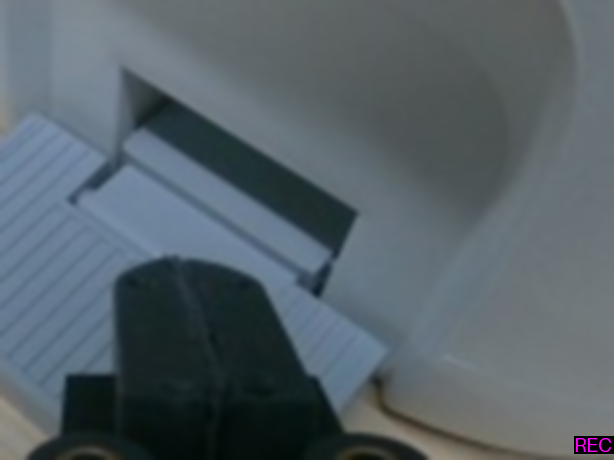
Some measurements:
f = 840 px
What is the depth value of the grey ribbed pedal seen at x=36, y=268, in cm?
11.7
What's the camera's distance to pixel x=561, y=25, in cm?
7.7
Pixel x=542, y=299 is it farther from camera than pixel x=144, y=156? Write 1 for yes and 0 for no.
0
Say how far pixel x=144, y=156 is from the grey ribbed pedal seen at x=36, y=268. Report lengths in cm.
2.6
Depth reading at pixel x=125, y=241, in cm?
12.4
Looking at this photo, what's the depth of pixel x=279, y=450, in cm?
7.5
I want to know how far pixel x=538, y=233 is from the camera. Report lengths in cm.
9.4
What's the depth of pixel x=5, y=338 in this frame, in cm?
11.0
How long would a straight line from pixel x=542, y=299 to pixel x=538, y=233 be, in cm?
1.0
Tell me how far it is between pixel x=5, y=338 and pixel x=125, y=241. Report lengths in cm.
2.4
